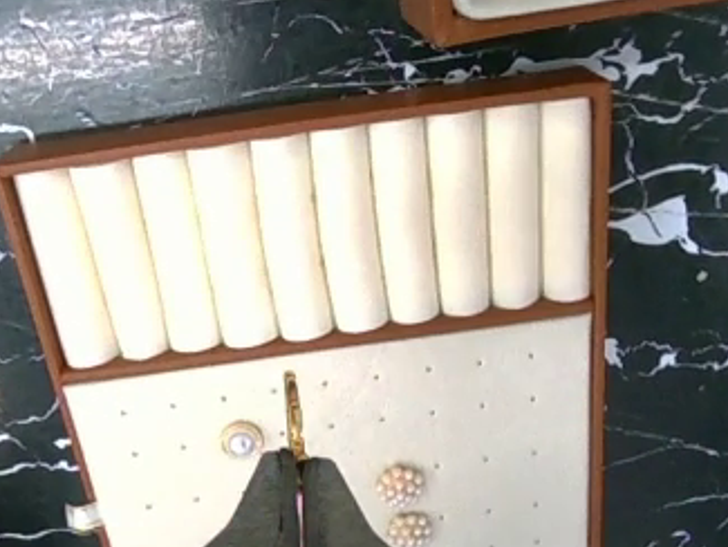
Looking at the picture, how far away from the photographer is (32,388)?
26.6 cm

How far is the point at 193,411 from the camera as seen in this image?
246 millimetres

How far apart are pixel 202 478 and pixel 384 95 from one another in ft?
0.397

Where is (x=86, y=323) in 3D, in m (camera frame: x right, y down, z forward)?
(-0.076, 0.014, 0.237)

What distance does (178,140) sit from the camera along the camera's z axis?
21.9 cm

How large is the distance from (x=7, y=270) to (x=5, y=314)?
0.048 feet

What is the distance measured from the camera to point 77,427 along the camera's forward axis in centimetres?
24.4

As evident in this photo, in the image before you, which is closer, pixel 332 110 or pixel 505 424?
pixel 332 110

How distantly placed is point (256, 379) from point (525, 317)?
76 millimetres

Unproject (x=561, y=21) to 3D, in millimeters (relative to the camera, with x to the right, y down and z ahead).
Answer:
(39, -50, 182)

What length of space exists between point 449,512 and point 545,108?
0.122 metres

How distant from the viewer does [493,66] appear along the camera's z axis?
0.794 feet

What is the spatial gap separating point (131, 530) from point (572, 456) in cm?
13.5

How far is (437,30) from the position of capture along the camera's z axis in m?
0.181

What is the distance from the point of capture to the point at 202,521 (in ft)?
0.854

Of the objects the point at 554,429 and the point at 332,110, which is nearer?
the point at 332,110

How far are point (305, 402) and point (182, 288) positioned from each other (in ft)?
0.157

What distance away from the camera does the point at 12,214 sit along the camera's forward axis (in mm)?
222

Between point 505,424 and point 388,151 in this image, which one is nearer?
point 388,151

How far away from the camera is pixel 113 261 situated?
9.10 inches

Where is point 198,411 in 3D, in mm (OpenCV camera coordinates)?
(-48, 39, 247)
